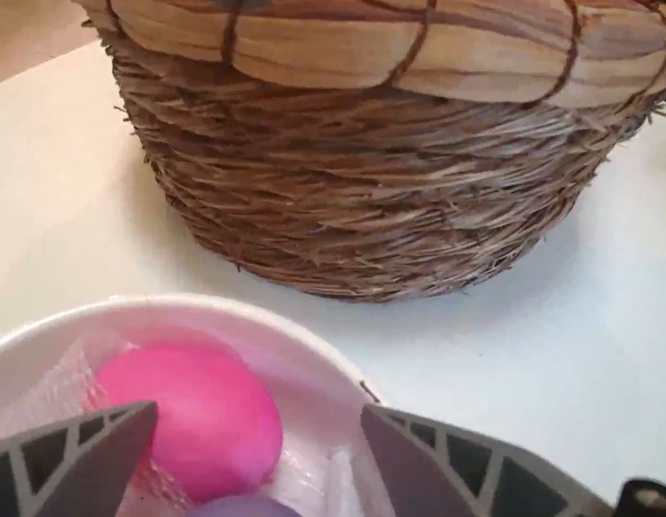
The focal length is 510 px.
Between the spot at pixel column 638, row 457 and the spot at pixel column 75, row 372, the more distant from the lens is the spot at pixel column 638, row 457.
The depth of the spot at pixel column 451, row 220 is 16.8 centimeters.
The camera is separated from the spot at pixel column 203, row 321 by 13.5 centimeters.
The distance between the lens and the spot at pixel column 258, row 58 is 11.9 centimeters.
